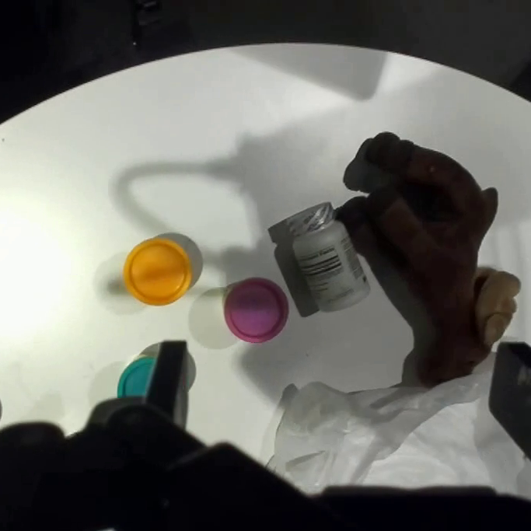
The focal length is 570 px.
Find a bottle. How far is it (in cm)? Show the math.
Location: (323, 249)
Edge pixels: (306, 210), (347, 306)
Span in the image = √((347 − 306)² + (306 − 210)²) = 104 px
Actual span ≈ 8.7 cm
Distance from the camera = focal length × actual span / span in the image = 570 × 8.7 / 104 = 47.7 cm
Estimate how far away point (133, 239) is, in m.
0.469
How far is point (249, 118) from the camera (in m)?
0.475
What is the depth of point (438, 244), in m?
0.462
